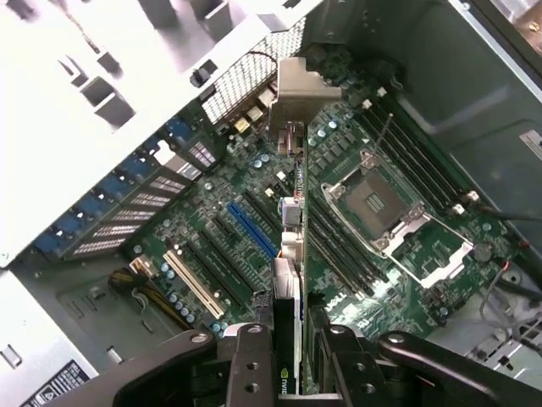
In three-dimensional space, how far apart are the CPU socket at (381,199) and the gpu at (290,281)?
[1] 23.9 cm
[2] 15.7 cm
1
Find the depth of the gpu at (290,281).
[1] 14.5 cm
[2] 22.1 cm
1
Please report the distance between the lens and the CPU socket at (381,199).
[1] 75.7 cm
[2] 51.8 cm
[3] 35.4 cm
[4] 24.2 cm
3
